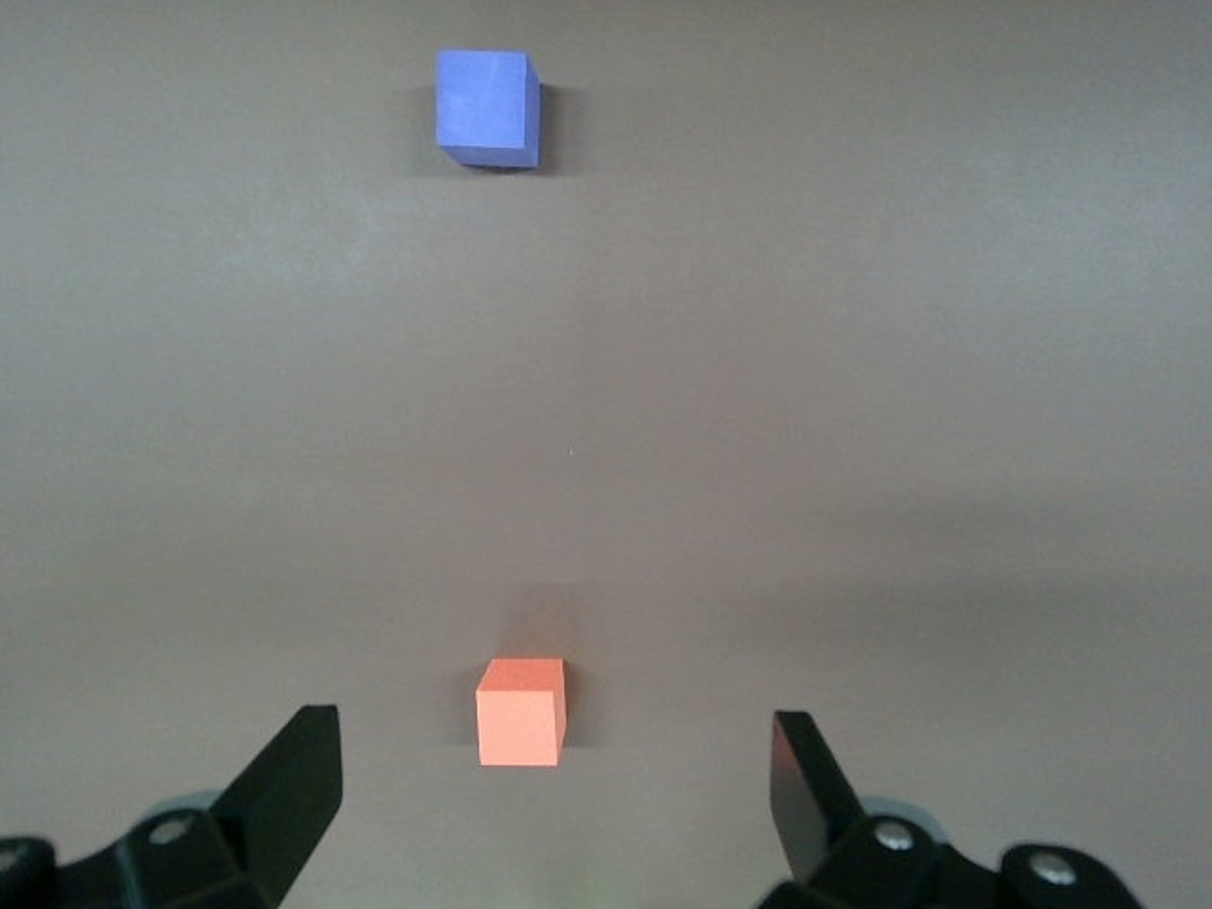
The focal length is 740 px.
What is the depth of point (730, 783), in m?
0.625
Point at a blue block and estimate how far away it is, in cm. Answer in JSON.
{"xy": [485, 86], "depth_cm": 48.0}
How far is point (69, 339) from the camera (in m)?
0.585
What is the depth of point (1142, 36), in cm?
51.2
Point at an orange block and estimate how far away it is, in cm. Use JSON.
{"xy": [519, 695], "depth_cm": 55.7}
